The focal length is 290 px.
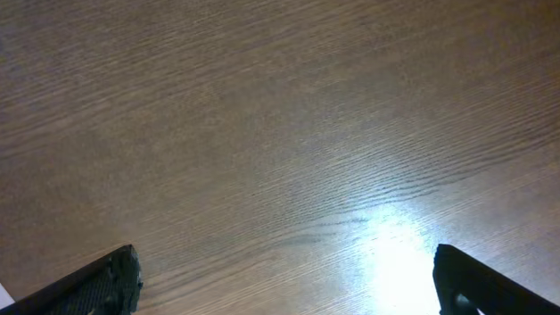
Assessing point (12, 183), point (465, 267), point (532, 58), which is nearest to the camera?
point (465, 267)

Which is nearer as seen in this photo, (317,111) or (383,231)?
(317,111)

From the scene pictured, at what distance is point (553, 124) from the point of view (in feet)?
0.956

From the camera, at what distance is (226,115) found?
24.3cm

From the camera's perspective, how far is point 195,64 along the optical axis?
23.2 centimetres

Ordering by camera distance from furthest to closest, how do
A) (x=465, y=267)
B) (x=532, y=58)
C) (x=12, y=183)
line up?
(x=532, y=58)
(x=12, y=183)
(x=465, y=267)

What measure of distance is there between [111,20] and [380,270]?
32.7 cm

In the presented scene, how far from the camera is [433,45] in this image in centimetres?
25.8

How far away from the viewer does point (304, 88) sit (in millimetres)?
248

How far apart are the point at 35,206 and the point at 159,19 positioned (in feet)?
0.598

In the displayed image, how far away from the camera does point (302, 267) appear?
0.279 m

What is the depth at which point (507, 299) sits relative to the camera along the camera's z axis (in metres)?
0.061

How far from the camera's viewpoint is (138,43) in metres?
0.223

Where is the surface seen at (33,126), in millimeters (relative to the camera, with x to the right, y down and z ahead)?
(-192, -24, 223)

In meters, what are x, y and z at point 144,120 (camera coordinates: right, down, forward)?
(-0.110, -0.030, 0.234)

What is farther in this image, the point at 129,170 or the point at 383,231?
the point at 383,231

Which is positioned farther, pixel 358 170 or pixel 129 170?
pixel 358 170

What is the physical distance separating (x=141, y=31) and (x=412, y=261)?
326mm

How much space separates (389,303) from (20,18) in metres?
0.408

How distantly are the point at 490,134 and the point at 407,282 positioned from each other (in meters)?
0.171

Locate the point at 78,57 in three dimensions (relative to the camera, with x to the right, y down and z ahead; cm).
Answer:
(-15.5, -7.7, 21.9)

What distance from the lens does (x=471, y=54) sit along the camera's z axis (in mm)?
265

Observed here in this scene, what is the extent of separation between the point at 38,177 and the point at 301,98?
224mm
